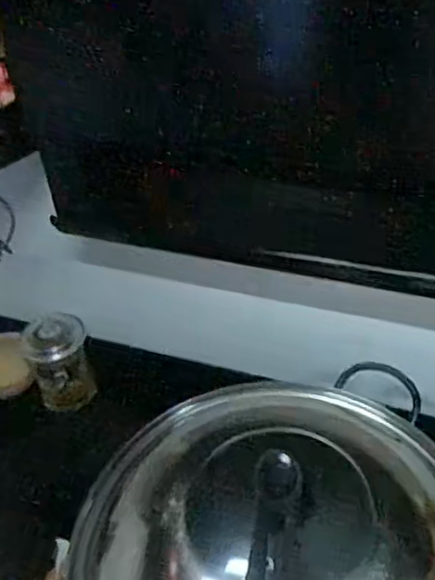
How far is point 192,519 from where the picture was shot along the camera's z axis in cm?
60.3

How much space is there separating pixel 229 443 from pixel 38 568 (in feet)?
0.998

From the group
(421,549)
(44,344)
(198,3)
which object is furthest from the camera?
(44,344)

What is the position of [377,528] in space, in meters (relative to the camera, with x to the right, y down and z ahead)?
(0.141, 0.210, 0.592)

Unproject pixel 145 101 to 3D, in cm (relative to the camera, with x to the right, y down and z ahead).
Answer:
(-8.2, -21.3, 72.8)

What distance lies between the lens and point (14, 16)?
2.108 ft

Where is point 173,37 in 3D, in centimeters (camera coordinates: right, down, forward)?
(-4.8, -27.5, 69.7)

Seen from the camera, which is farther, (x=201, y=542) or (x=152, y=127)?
(x=152, y=127)

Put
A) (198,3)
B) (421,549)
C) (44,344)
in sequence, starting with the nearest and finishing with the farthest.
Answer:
(421,549) → (198,3) → (44,344)

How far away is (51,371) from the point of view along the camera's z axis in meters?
0.917

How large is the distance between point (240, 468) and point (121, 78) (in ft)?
1.402

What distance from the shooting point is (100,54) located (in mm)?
688

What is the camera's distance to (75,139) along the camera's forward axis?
0.728 meters

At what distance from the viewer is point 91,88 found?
706 mm

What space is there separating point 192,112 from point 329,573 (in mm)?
492

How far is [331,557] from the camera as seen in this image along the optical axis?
0.585 meters

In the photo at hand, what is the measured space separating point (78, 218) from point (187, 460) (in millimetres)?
314

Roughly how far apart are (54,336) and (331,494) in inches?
18.34

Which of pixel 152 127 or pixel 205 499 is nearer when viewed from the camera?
pixel 205 499

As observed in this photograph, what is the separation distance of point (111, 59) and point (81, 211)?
17.8cm

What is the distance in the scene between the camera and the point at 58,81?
694 mm

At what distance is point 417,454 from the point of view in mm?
640

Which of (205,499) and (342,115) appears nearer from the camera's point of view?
(205,499)
